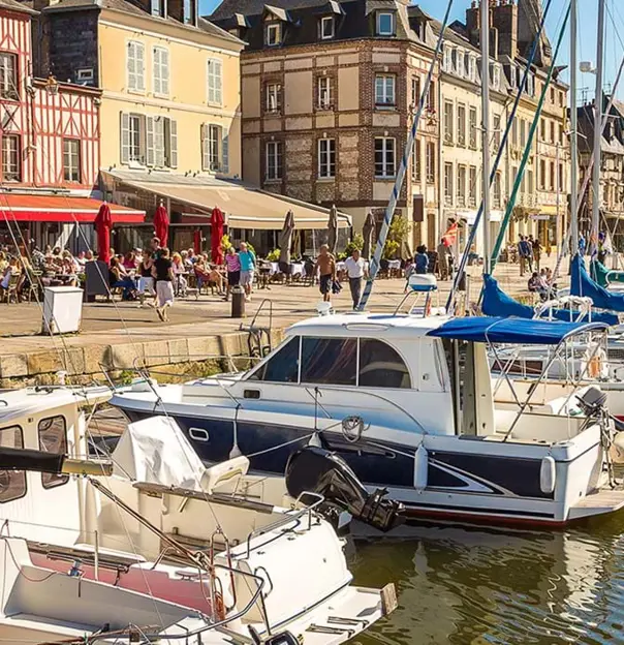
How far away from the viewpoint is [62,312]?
1753 cm

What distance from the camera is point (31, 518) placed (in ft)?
26.0

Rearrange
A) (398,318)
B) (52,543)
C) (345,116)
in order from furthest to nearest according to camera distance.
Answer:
1. (345,116)
2. (398,318)
3. (52,543)

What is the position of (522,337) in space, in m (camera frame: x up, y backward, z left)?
(-0.15, -10.86, -2.06)

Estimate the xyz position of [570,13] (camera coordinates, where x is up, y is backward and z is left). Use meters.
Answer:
(5.85, -21.08, -4.91)

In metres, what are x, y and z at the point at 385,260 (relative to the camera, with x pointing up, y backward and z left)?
(2.05, -37.12, -2.47)

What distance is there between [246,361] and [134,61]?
61.9 feet

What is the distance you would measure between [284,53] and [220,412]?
33476mm

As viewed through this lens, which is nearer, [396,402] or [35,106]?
[396,402]

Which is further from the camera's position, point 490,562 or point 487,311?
point 487,311

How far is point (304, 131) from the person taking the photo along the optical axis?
43219mm

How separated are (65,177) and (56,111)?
189cm

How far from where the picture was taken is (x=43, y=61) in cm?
3497

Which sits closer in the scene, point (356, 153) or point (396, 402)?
point (396, 402)

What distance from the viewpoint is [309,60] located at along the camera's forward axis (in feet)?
140

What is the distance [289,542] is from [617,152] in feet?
242

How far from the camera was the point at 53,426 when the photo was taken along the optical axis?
8.14m

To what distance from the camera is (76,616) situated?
688 cm

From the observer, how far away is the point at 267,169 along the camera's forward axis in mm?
43844

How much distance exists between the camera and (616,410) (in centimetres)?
1463

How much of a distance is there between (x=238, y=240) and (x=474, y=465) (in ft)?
97.2

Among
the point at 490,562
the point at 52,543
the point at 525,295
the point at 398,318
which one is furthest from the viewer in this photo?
the point at 525,295

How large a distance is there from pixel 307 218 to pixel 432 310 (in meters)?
24.2
